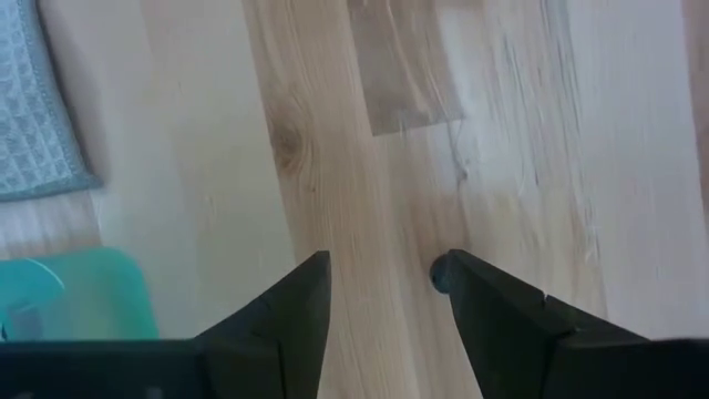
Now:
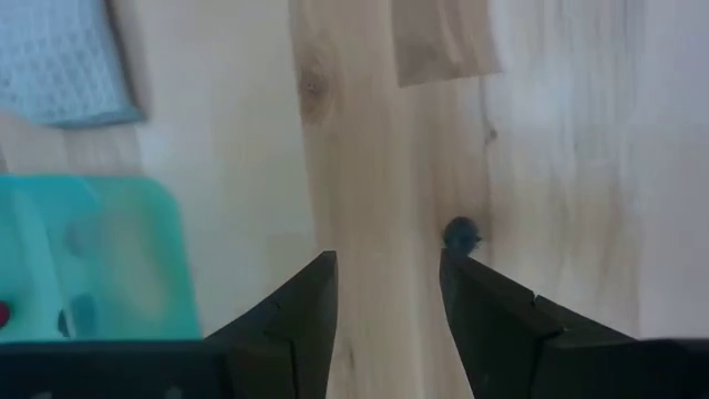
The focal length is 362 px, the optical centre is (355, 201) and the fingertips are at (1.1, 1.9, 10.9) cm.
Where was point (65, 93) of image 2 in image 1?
[5, 165]
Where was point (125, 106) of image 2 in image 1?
[79, 175]
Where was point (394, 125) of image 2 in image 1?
[371, 173]
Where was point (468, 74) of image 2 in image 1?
[436, 122]
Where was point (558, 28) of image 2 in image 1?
[509, 78]
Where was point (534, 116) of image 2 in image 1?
[498, 157]
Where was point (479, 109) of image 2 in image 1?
[449, 152]
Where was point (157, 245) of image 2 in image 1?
[122, 320]
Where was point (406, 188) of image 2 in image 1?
[388, 233]
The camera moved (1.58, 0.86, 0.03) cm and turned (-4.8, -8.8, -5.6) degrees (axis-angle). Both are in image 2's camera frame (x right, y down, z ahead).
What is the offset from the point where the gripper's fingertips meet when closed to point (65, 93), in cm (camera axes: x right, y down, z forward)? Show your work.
In image 1: (5, 165)
Lens distortion: small
With the camera's turn undone = (5, 165) rotated by (4.8, 8.8, 5.6) degrees = (101, 112)
Shift in x = 101 - 65 = 36 px
Pixels from centre = 101 - 355 = -254 px
Depth = (focal length · move right - pixels from centre · move ahead) / shift = (362 · 1.58 - (-254) · 0.03) / 36 = (571.96 - (-7.62)) / 36 = 579.58 / 36 = 16.1 cm
Right of the camera ≈ -13.1 cm
Down from the camera ≈ -4.9 cm
Offset = (right, down, depth) - fingertips = (-13.1, -4.9, 16.1) - (1.1, 1.9, 10.9) = (-14.2, -6.8, 5.2) cm
If I closed now, would that point be between the fingertips? no
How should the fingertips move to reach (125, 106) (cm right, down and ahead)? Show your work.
In image 1: (79, 175)
Lens distortion: small
With the camera's turn undone = (79, 175) rotated by (4.8, 8.8, 5.6) degrees = (160, 126)
Shift in x = 160 - 125 = 35 px
Pixels from centre = 160 - 355 = -195 px
Depth = (focal length · move right - pixels from centre · move ahead) / shift = (362 · 1.58 - (-195) · 0.03) / 35 = (571.96 - (-5.85)) / 35 = 577.81 / 35 = 16.5 cm
Right of the camera = (x - centre x) · depth / focal length = (125 - 355) · 16.5 / 362 = -10.5 cm
Down from the camera = (y - centre y) · depth / focal length = (106 - 201) · 16.5 / 362 = -4.3 cm
Offset = (right, down, depth) - fingertips = (-10.5, -4.3, 16.5) - (1.1, 1.9, 10.9) = (-11.6, -6.2, 5.6) cm
If I closed now, would that point be between the fingertips? no
